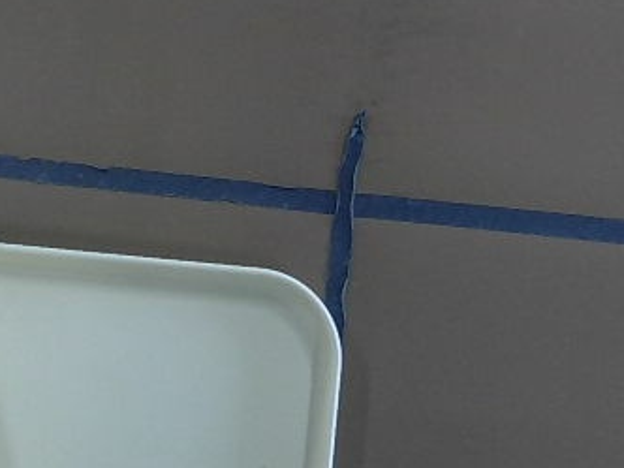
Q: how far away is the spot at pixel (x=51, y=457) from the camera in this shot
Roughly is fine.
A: 0.34 metres
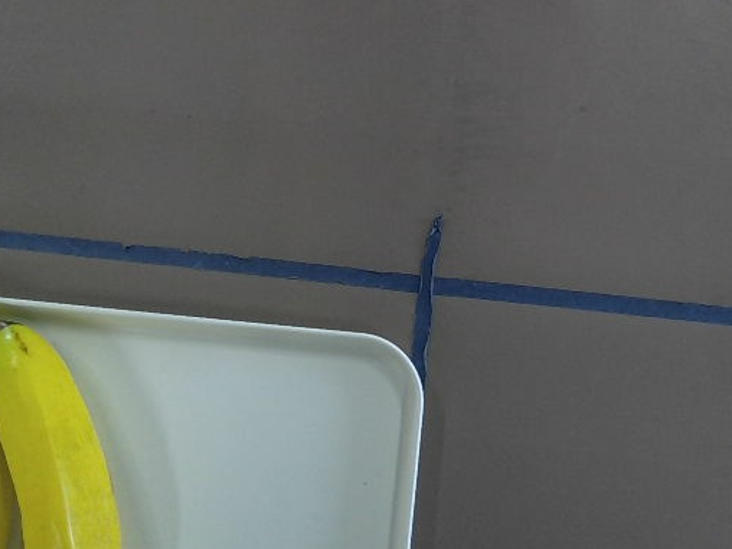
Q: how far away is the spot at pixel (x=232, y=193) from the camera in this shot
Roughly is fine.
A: 0.38 metres
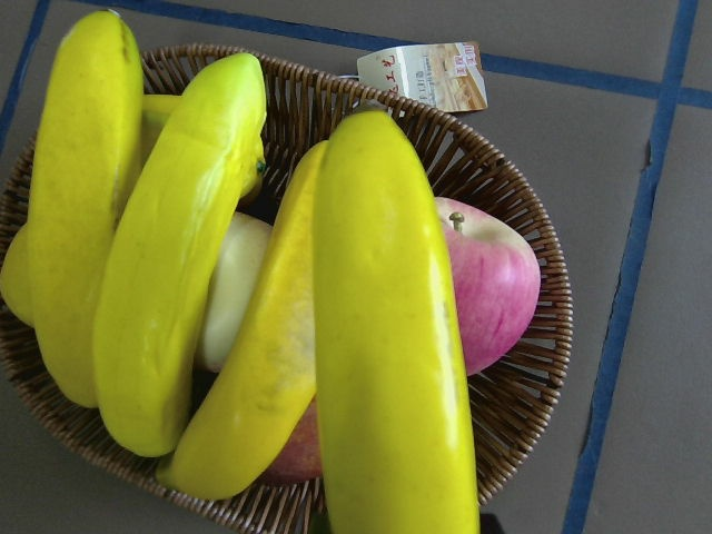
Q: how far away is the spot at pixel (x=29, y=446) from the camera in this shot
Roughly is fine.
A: 0.31 metres
